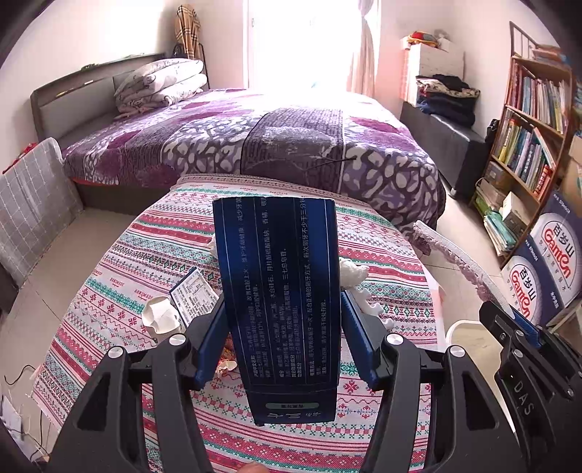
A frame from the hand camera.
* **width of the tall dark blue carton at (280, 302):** 5.5 cm.
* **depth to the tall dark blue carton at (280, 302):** 10.0 cm.
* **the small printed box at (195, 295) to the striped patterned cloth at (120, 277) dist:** 18.2 cm.
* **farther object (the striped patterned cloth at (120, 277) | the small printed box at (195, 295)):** The striped patterned cloth.
